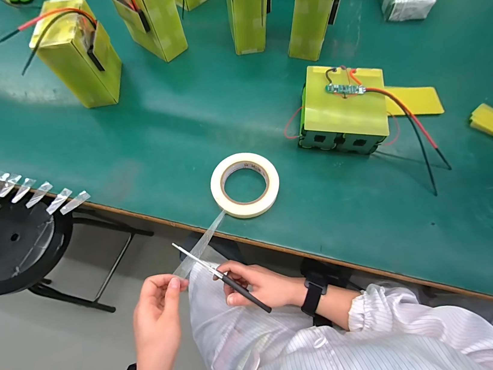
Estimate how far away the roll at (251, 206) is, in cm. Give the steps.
Edge pixels: (210, 184), (279, 184)
Physical size ~ 12.0 cm
Apparent size = 279 - 210 = 69 px
Focal length ~ 240 px
Distance from the camera = focal length * physical size / apparent size = 240 * 12.0 / 69 = 41.7 cm
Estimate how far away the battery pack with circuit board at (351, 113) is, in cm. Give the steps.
Edge pixels: (300, 112), (387, 112)
Physical size ~ 16.3 cm
Apparent size = 387 - 300 = 87 px
Distance from the camera = focal length * physical size / apparent size = 240 * 16.3 / 87 = 45.0 cm
